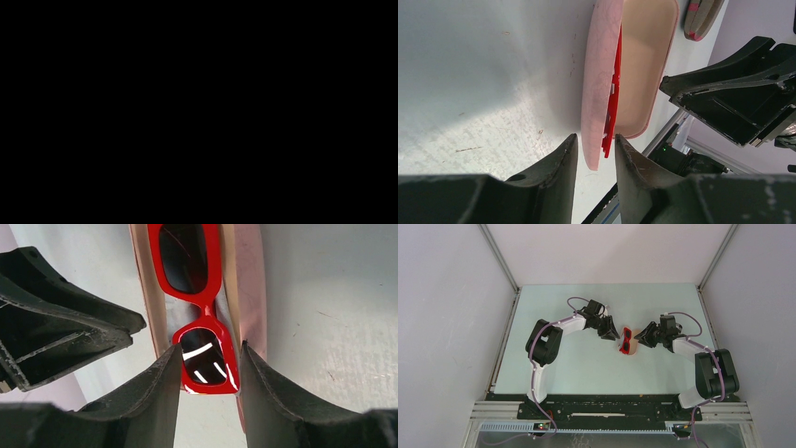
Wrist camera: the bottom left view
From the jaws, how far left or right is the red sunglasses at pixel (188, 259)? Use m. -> It's 0.013 m to the left.
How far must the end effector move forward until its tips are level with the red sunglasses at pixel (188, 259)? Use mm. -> 51 mm in the pointing direction.
